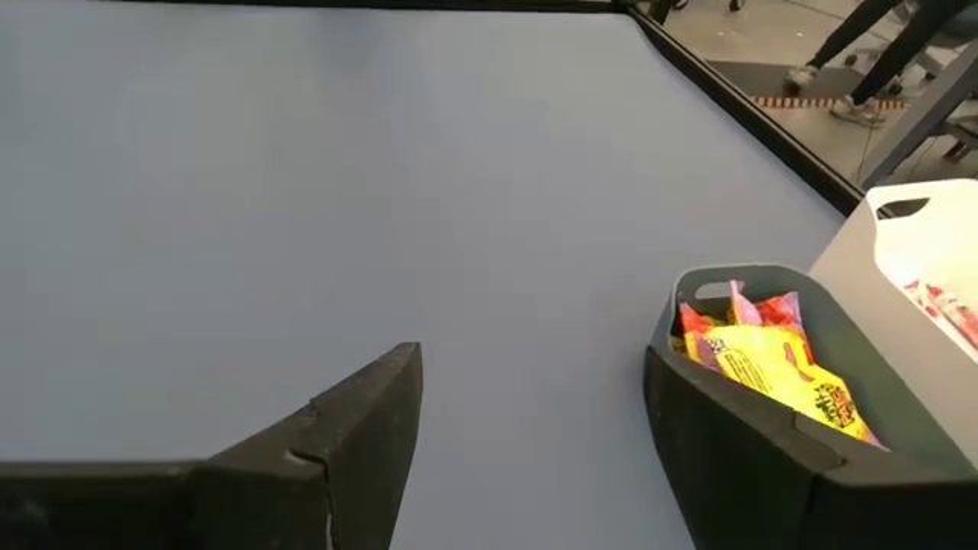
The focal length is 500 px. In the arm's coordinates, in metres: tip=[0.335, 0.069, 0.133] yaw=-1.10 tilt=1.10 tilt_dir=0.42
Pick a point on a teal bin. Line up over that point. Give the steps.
Teal bin: pixel (772, 367)
Going straight down, the gripper lands at: (483, 539)
Gap right in the picture ≈ 0.137 m
Gap up in the picture ≈ 0.071 m
Picture right, in the arm's axes = (cos(yaw), sin(yaw)) = (cos(-1.10), sin(-1.10)) = (0.454, -0.891)
Picture up, in the arm's axes = (-sin(yaw), cos(yaw)) = (0.891, 0.454)
Move = gap right · picture right + gap up · picture up = 0.137 · (0.454, -0.891) + 0.071 · (0.891, 0.454) = (0.125, -0.090) m
Target = tip + move = (0.335, 0.069) + (0.125, -0.090) = (0.460, -0.021) m
Length of the move = √(0.125² + (-0.090)²) = 0.154 m
Lined up to begin with (within 0.02 m)? 0.154 ≥ 0.02, so no
